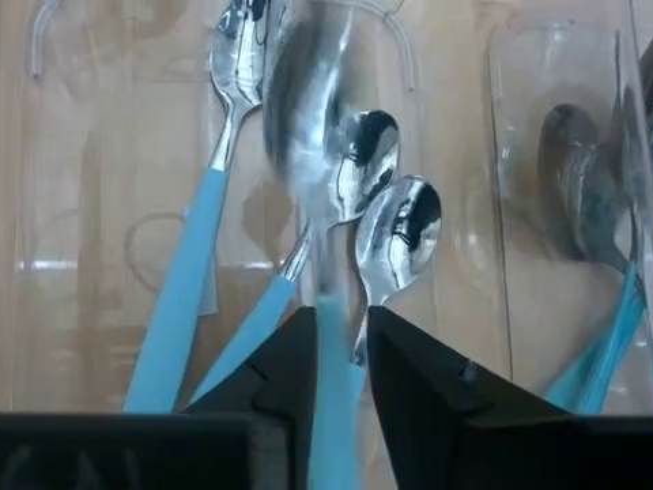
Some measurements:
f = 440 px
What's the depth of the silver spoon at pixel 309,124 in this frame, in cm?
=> Depth: 15.6 centimetres.
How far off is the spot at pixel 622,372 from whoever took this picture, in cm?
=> The depth is 17.7 centimetres.
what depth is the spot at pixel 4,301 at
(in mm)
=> Roughly 136 millimetres from the viewpoint.
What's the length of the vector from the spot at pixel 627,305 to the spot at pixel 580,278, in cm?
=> 2.2 centimetres or so.
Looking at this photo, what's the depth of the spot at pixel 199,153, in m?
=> The depth is 0.156 metres.
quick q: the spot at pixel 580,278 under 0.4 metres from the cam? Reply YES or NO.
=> YES.
